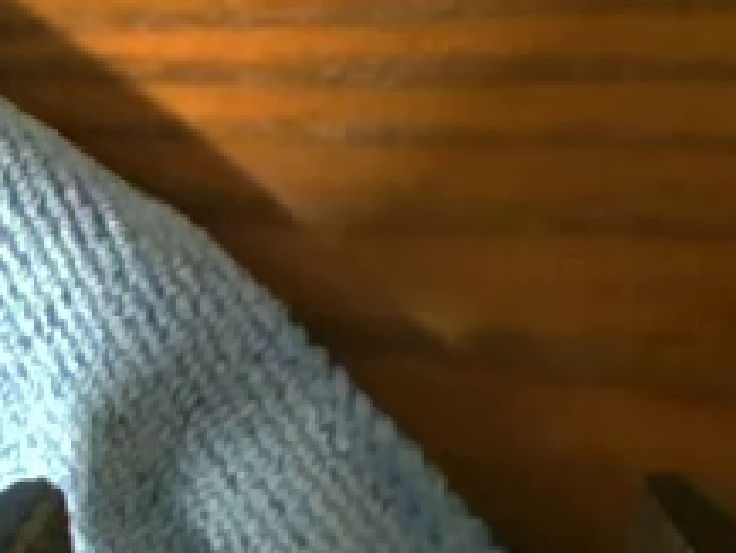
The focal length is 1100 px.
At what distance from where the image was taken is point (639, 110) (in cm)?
9.7

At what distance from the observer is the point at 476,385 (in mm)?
104

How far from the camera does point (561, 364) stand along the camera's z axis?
10.2 cm

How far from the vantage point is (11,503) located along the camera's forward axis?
8.8 cm

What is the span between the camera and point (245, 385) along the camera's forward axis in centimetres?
10.4

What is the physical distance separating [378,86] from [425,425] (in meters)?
0.033

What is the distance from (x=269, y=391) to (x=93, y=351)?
17 mm

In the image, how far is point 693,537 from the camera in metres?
0.084

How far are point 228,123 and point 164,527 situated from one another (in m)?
0.040

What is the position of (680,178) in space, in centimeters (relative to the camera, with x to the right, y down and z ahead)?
(2.7, -0.9, 9.7)

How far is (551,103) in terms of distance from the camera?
10.0 cm

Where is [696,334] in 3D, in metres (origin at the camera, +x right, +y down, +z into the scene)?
(0.029, 0.005, 0.098)

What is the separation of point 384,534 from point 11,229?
4.6 cm

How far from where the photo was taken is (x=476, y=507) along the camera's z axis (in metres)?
0.106

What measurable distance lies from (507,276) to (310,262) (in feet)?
0.064

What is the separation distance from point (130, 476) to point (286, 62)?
0.043 m

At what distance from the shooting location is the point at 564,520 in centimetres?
10.3

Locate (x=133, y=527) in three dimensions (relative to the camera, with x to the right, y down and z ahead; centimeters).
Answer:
(-2.2, 2.4, 10.8)
